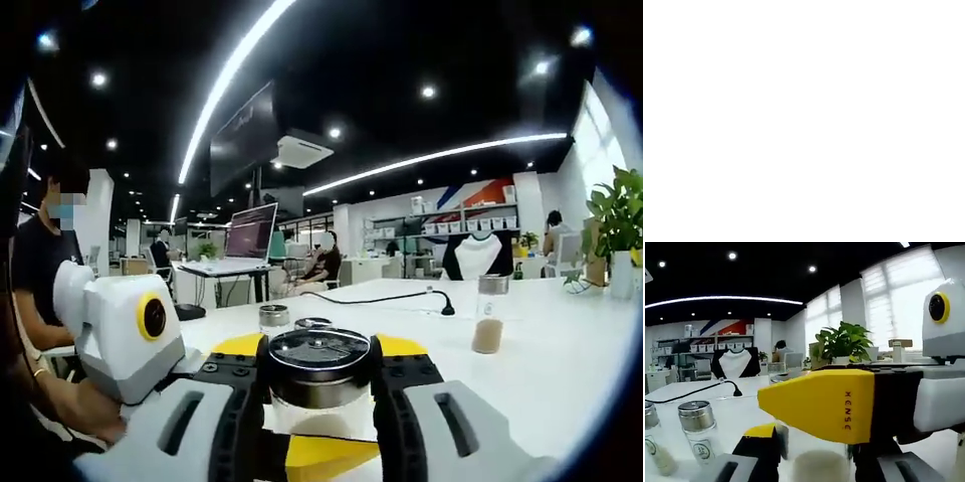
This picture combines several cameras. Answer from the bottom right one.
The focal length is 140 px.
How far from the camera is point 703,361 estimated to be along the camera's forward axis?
11.444 ft

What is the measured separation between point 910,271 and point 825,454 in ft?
8.78

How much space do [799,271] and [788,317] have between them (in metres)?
2.50

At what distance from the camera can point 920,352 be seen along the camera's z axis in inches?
60.58

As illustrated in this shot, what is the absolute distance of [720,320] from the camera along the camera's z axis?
4.42 m

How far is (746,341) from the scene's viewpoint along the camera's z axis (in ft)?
15.26

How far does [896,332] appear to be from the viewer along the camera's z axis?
1899 mm

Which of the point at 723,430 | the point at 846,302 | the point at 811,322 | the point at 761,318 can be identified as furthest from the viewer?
the point at 761,318

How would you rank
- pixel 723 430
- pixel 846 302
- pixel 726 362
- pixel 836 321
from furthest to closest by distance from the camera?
pixel 836 321, pixel 846 302, pixel 726 362, pixel 723 430

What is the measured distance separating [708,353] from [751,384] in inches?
175.30

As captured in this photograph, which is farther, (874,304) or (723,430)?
(874,304)

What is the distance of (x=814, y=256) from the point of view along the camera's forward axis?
2315 mm

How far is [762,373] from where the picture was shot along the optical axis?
8.986 ft

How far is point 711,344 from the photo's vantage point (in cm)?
404.0

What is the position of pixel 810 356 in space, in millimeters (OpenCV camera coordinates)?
(46, -46, 1146)

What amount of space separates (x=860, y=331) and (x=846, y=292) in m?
2.42

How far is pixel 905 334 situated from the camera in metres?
1.75

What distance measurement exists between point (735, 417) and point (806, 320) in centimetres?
424.9

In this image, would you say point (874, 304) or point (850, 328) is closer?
point (850, 328)

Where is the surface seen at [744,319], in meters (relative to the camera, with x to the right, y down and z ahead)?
(-2.353, -1.624, 4.835)

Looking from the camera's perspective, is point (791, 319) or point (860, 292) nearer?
point (860, 292)

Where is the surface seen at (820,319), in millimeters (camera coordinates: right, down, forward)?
(413, -1169, 3675)

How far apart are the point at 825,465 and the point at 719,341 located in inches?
203.31
